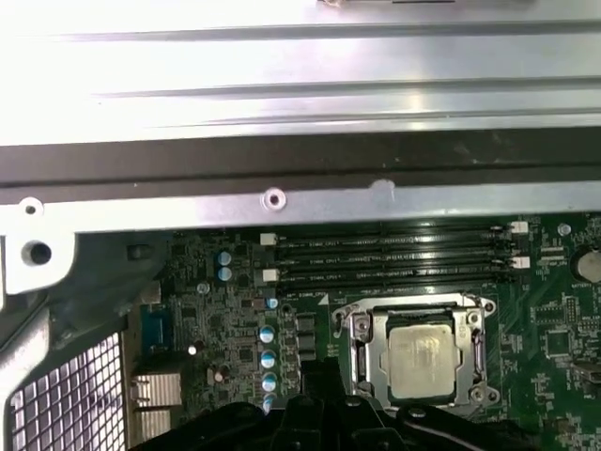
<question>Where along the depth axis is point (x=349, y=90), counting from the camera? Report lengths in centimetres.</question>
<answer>approximately 25.4 centimeters</answer>
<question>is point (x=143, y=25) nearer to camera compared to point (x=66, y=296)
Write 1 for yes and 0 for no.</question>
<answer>0</answer>
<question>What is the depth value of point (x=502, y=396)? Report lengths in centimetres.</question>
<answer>approximately 23.2 centimeters</answer>
